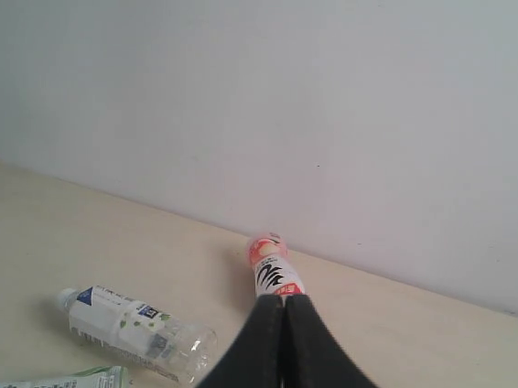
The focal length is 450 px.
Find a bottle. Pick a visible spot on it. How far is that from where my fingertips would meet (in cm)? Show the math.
Where the fingertips would meet: pixel (287, 328), depth: about 12.0 cm
Bottle: pixel (176, 348), depth: about 47.9 cm
Ahead = object depth - fingertip depth = 47.9 - 12.0 = 35.9 cm
Right of the fingertips: about -11.3 cm
Down from the fingertips: about 12.1 cm
Distance = sqrt(ahead^2 + right^2 + down^2) = sqrt(35.9^2 + (-11.3)^2 + 12.1^2) = 39.5 cm
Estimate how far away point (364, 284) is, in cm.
72.5
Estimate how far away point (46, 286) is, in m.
0.622
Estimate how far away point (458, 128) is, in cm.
63.7
